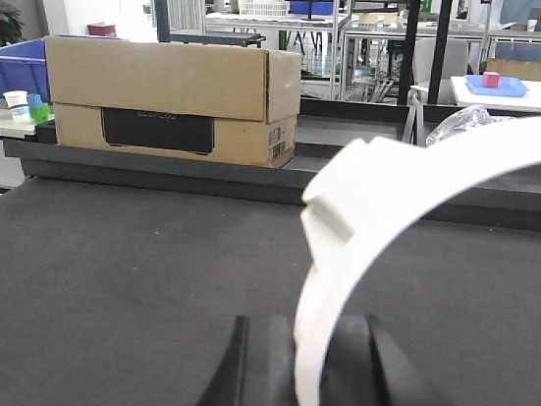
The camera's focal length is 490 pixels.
Which way, left or right, should the robot turn its wrist to bring the long curved white strip to the middle of the picture?
right
Is a rightward sweep from the image centre the one that risks meeting the long curved white strip?
yes
